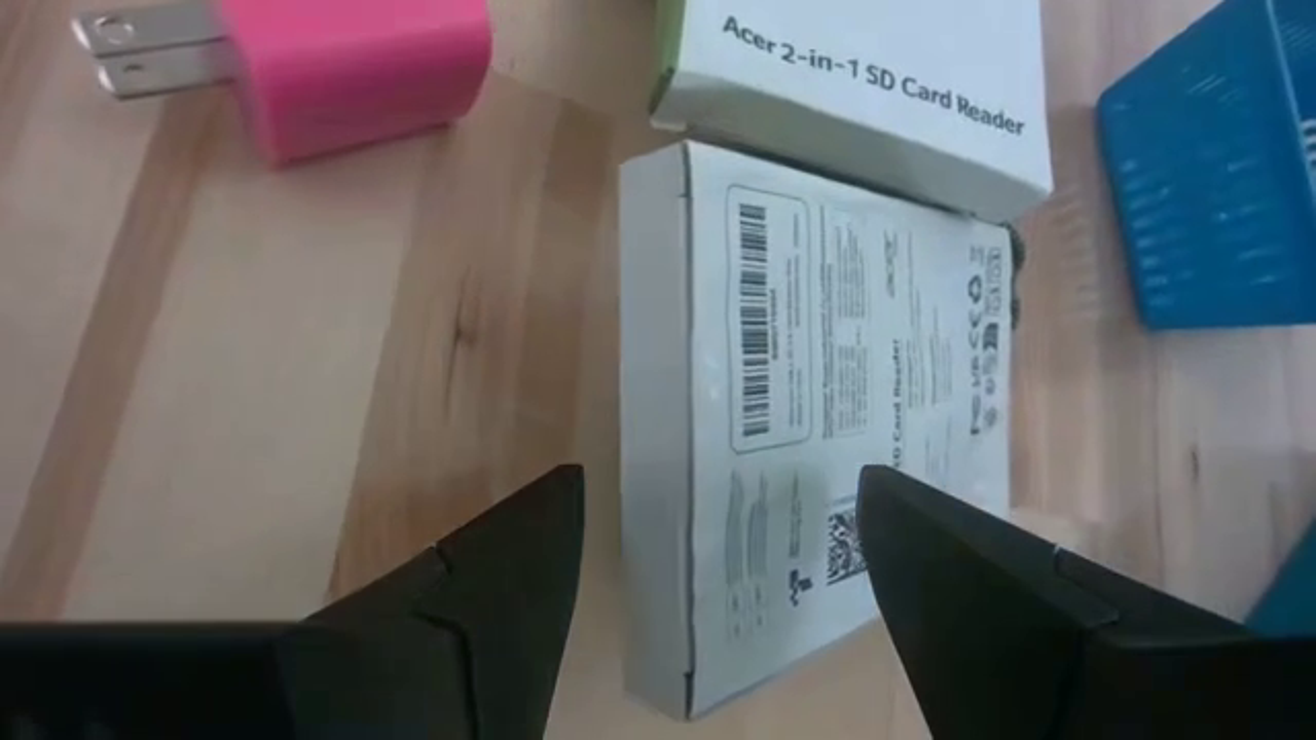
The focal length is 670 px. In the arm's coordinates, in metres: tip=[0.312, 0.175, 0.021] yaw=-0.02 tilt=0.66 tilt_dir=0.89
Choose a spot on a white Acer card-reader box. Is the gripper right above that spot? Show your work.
White Acer card-reader box: at (825, 412)
Spot straight below the gripper: (723, 487)
Error right in the image ≈ 0.018 m
Error up in the image ≈ 0.013 m
Image right, in the arm's axes = (cos(yaw), sin(yaw)) = (cos(-0.02), sin(-0.02)) = (1.000, -0.020)
Image up, in the arm's axes = (-sin(yaw), cos(yaw)) = (0.020, 1.000)
Move = error right × image right + error up × image up = 0.018 × (1.000, -0.020) + 0.013 × (0.020, 1.000) = (0.018, 0.013) m
New position = tip + move = (0.312, 0.175) + (0.018, 0.013) = (0.330, 0.188) m
Length of the move = √(0.018² + 0.013²) = 0.022 m
Lined up (within 0.02 m)? 0.022 ≥ 0.02, so no
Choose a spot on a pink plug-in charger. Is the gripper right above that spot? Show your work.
Pink plug-in charger: at (338, 75)
Spot straight below the gripper: (723, 487)
Error right in the image ≈ -0.061 m
Error up in the image ≈ 0.064 m
Image right, in the arm's axes = (cos(yaw), sin(yaw)) = (cos(-0.02), sin(-0.02)) = (1.000, -0.020)
Image up, in the arm's axes = (-sin(yaw), cos(yaw)) = (0.020, 1.000)
Move = error right × image right + error up × image up = -0.061 × (1.000, -0.020) + 0.064 × (0.020, 1.000) = (-0.060, 0.065) m
New position = tip + move = (0.312, 0.175) + (-0.060, 0.065) = (0.252, 0.240) m
Length of the move = √((-0.060)² + 0.065²) = 0.088 m
Lined up (within 0.02 m)? 0.088 ≥ 0.02, so no
